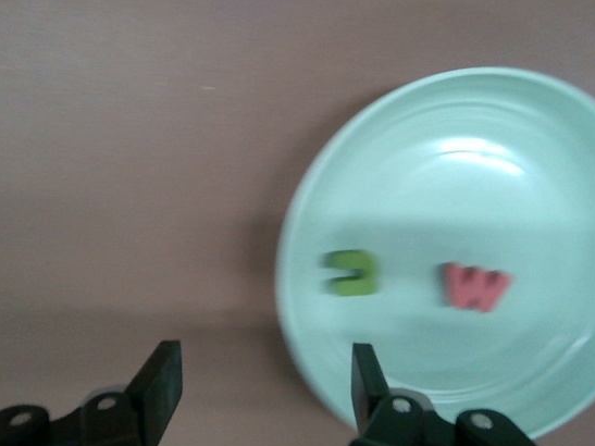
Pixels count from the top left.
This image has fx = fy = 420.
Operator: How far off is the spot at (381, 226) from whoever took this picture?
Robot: About 8.8 inches.
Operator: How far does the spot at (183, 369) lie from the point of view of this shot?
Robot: 9.2 inches or so.
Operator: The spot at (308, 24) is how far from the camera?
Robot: Estimated at 8.2 inches.
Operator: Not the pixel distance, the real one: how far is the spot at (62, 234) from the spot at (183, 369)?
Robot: They're about 3.8 inches apart.
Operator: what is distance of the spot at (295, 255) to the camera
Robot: 8.1 inches or so.
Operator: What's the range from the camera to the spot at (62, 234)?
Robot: It's roughly 8.5 inches from the lens.
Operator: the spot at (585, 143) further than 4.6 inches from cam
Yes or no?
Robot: Yes
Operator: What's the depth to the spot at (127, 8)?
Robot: 7.9 inches, roughly.
